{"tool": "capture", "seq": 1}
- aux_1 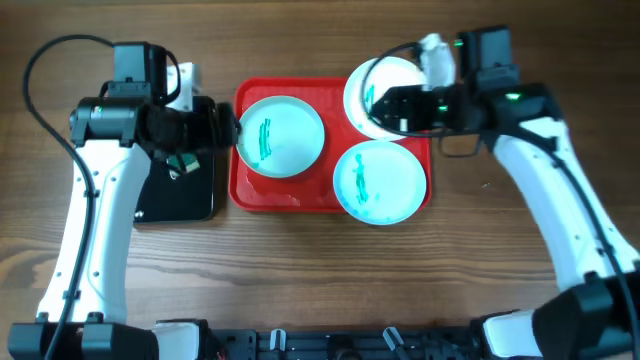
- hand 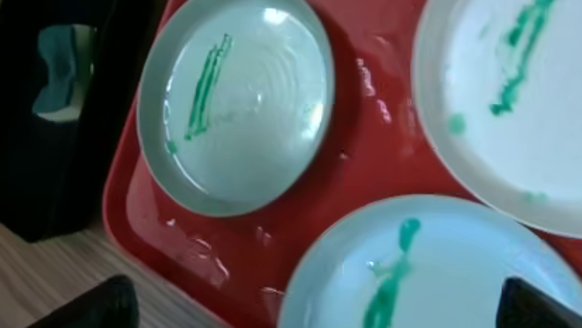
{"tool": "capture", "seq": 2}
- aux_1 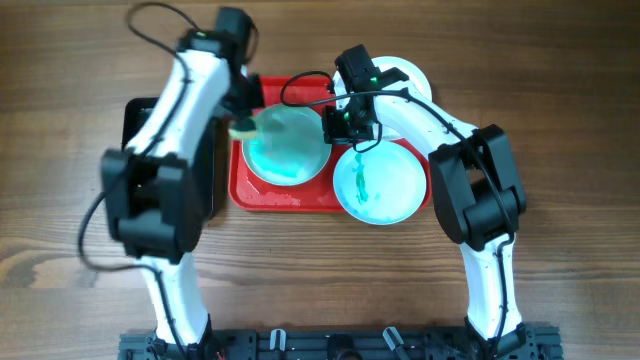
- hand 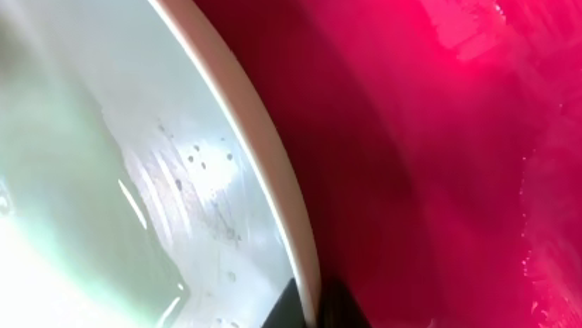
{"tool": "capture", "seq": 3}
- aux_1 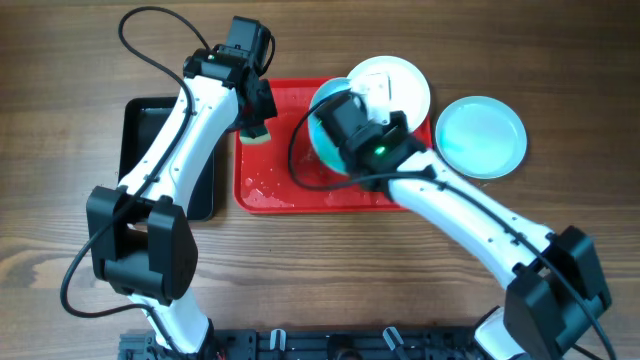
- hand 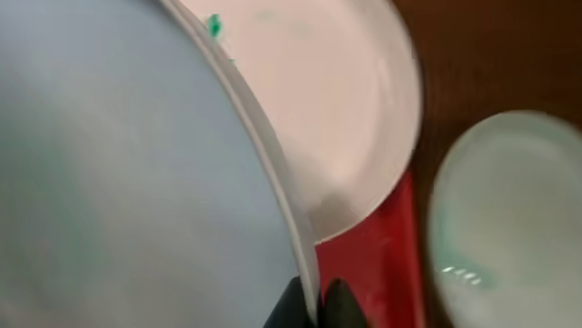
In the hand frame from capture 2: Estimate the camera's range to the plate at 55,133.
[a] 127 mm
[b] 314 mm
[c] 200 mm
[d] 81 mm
a
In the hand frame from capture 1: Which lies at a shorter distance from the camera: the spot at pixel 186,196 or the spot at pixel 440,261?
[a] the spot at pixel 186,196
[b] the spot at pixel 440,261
b
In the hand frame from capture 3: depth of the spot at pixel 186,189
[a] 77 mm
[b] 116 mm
b
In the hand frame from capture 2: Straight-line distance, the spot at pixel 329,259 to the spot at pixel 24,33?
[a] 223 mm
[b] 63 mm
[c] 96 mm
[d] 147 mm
c
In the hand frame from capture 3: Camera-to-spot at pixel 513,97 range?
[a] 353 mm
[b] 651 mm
a
